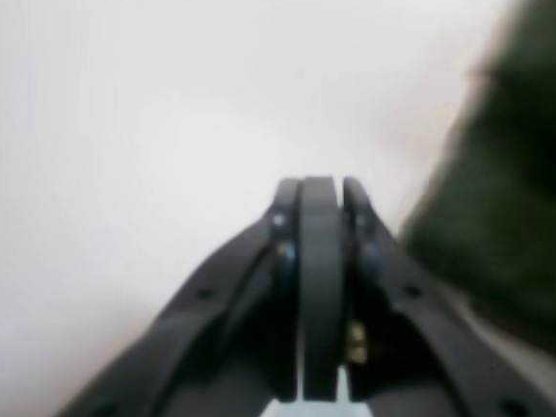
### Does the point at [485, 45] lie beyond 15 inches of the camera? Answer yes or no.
no

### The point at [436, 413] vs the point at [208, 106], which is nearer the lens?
the point at [436, 413]

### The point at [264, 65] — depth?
8.8 inches

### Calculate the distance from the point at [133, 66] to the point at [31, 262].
4.1 inches

